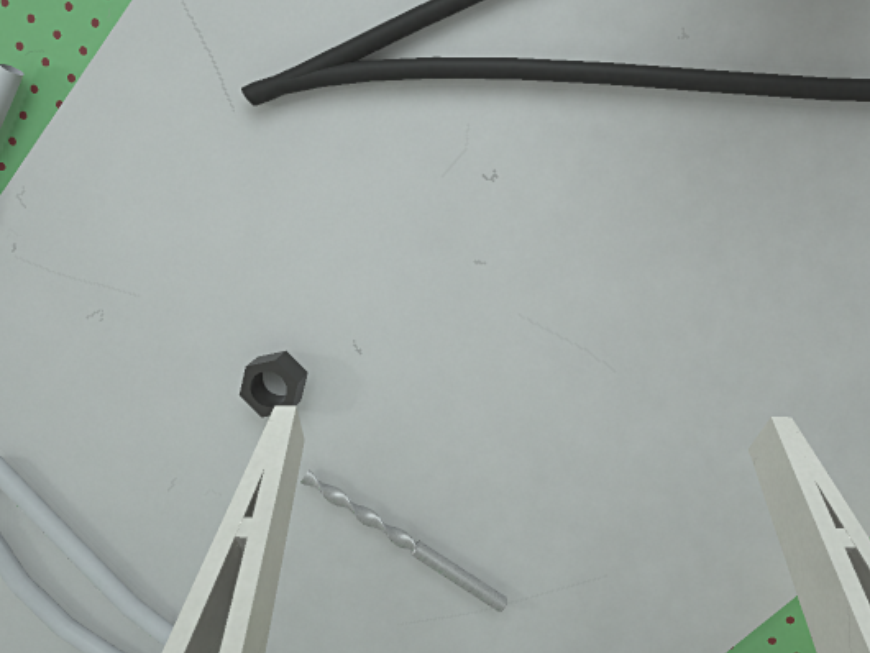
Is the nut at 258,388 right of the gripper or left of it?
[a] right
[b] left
b
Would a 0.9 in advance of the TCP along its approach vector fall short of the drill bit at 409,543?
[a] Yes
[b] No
b
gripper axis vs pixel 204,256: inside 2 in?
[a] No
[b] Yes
a
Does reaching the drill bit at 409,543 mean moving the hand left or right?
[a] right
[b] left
b
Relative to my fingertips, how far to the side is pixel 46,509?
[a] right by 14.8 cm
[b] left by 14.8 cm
b
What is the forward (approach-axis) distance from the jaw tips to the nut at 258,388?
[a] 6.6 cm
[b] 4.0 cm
b
